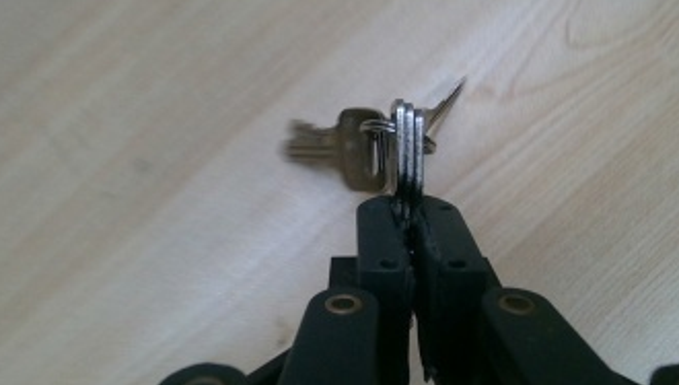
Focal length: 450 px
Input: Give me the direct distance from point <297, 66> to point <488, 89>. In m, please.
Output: Approximately 0.069 meters
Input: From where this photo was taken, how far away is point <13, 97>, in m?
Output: Approximately 0.173 meters
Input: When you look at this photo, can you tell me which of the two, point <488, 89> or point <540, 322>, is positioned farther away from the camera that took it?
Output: Point <488, 89>
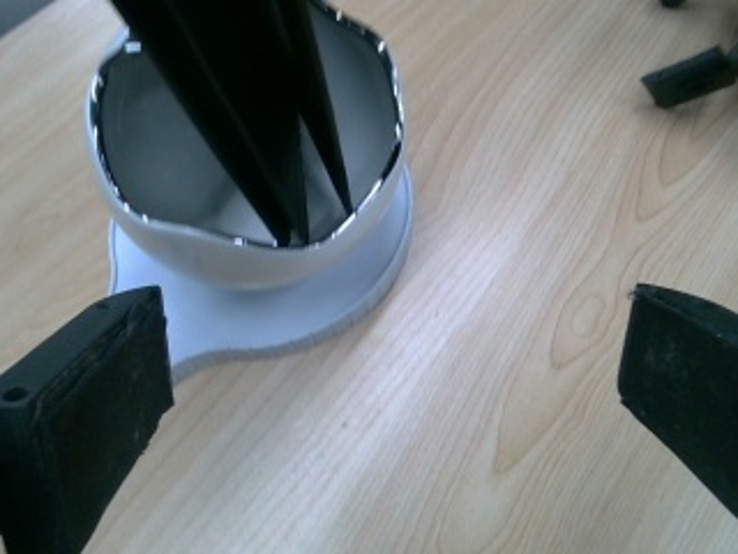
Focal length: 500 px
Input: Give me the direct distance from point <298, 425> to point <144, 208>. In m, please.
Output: Approximately 0.117 meters
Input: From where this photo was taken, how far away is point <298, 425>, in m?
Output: Approximately 0.226 meters
